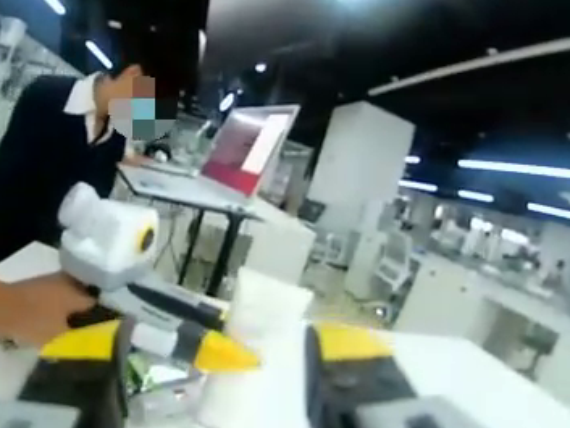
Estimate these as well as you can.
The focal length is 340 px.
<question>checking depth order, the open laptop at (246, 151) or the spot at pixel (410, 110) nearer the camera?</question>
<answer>The open laptop at (246, 151).</answer>
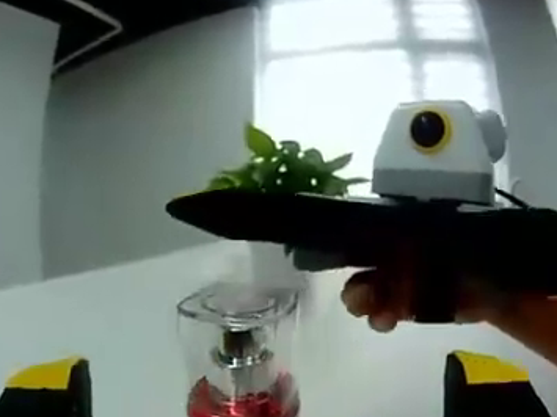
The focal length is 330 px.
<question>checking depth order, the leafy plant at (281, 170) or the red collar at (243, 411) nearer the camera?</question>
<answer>The red collar.</answer>
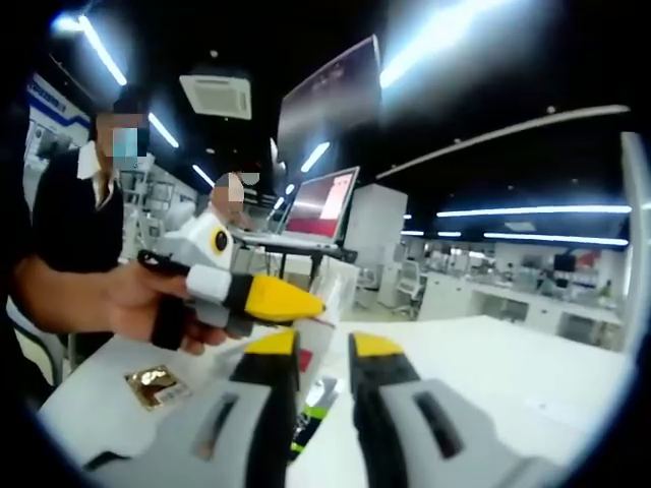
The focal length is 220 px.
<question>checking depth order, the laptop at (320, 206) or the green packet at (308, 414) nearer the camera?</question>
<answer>The green packet.</answer>
